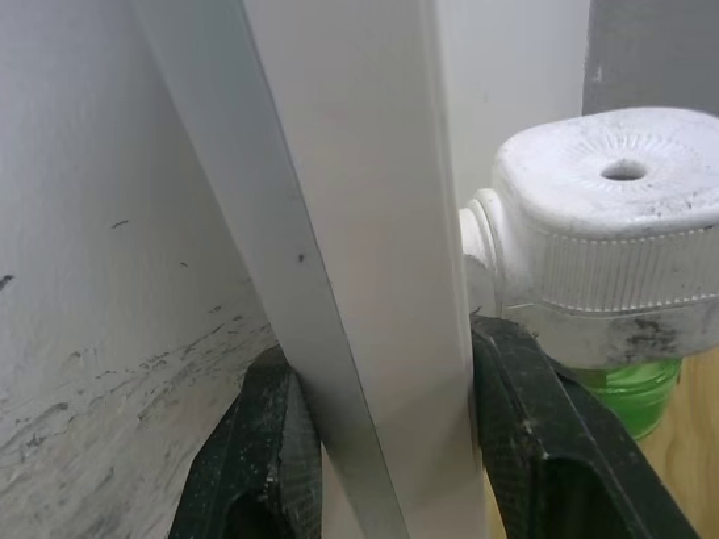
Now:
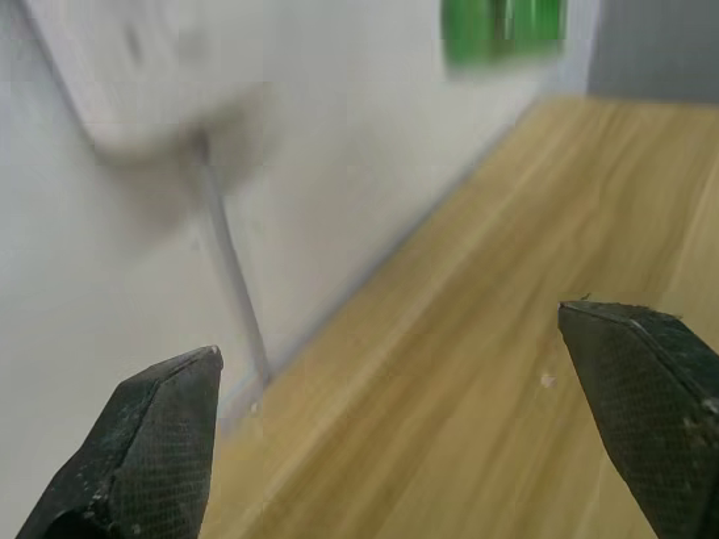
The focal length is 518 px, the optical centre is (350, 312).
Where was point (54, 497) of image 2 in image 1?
on the gripper
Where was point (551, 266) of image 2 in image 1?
hidden
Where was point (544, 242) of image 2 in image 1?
hidden
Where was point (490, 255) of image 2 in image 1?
hidden
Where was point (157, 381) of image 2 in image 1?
on the gripper
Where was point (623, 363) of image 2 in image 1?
on the gripper
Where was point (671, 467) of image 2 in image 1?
on the gripper
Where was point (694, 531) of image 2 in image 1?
on the gripper
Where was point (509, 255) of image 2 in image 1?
hidden
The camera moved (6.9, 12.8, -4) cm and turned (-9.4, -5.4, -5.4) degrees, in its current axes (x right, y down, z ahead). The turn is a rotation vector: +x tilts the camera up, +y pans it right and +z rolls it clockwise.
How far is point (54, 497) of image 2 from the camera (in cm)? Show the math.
Same point in image 1: it moves with the camera, so can't triangulate
Estimated depth ≈ 6.1 cm
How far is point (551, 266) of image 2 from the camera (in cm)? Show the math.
Same point in image 1: hidden, so can't triangulate
Estimated depth ≈ 40.0 cm
